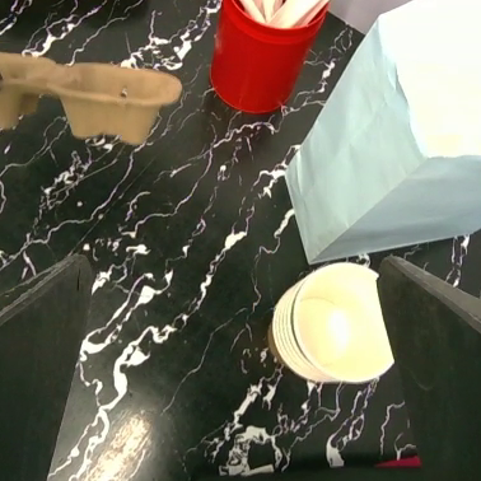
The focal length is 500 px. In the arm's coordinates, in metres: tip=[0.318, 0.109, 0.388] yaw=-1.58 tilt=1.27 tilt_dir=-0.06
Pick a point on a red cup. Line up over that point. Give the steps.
Red cup: pixel (257, 59)
Spot straight below the gripper: (177, 368)
Gap right in the image ≈ 0.065 m
Gap up in the image ≈ 0.293 m
Image right, in the arm's axes = (cos(yaw), sin(yaw)) = (cos(-1.58), sin(-1.58)) = (-0.009, -1.000)
Image up, in the arm's axes = (-sin(yaw), cos(yaw)) = (1.000, -0.009)
Move = gap right × image right + gap up × image up = 0.065 × (-0.009, -1.000) + 0.293 × (1.000, -0.009) = (0.292, -0.068) m
New position = tip + move = (0.318, 0.109) + (0.292, -0.068) = (0.610, 0.041) m
Length of the move = √(0.292² + (-0.068)²) = 0.300 m
Lined up before moving (within 0.02 m)? 0.300 ≥ 0.02, so no
